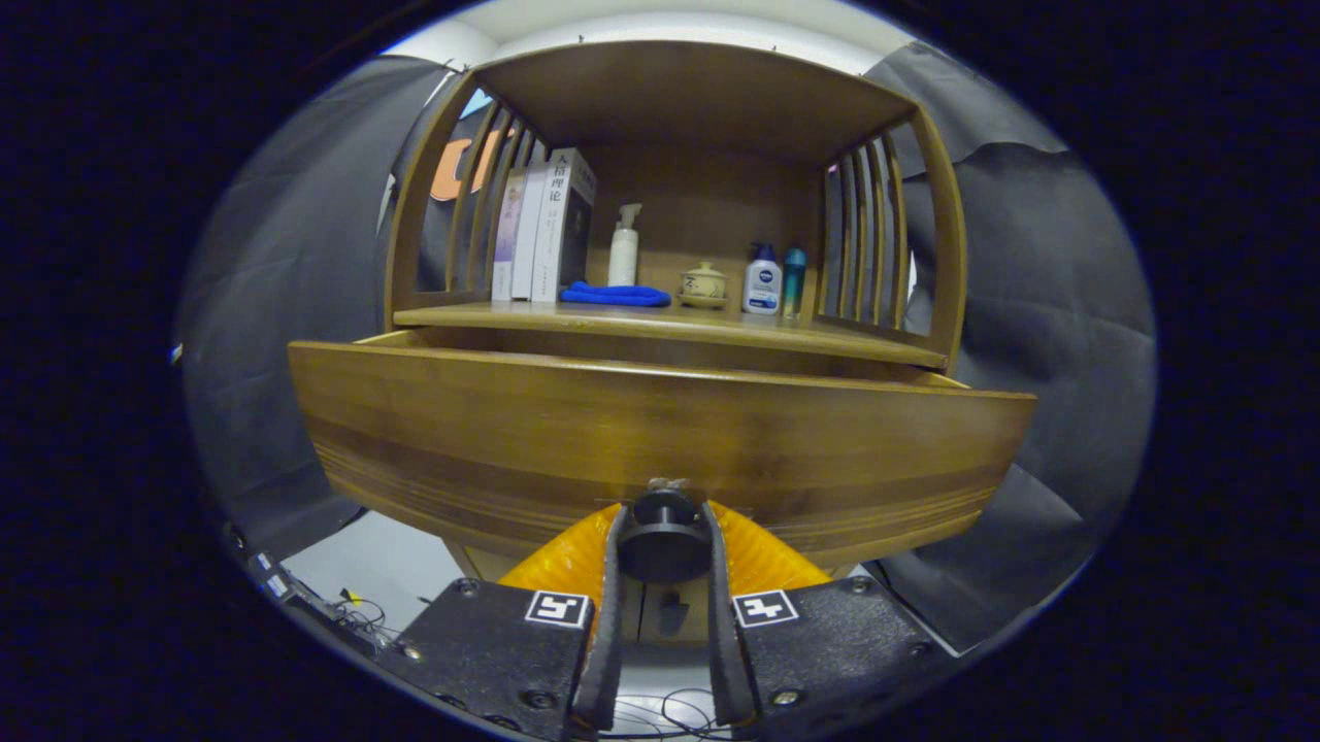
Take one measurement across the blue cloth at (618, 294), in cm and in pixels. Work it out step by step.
Real size ≈ 14.5 cm
Edge pixels: (564, 291), (669, 297)
Size in pixels = √((669 - 564)² + (297 - 291)²) = 105 px
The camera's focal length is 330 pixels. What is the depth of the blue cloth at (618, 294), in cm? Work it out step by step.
Depth = focal length × real size / size in pixels = 330 × 14.5 / 105 = 45.6 cm
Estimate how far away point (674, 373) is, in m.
0.13
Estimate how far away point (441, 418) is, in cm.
13.1
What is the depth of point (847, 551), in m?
0.15
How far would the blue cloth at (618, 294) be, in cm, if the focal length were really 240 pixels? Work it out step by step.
Depth = focal length × real size / size in pixels = 240 × 14.5 / 105 = 33.1 cm
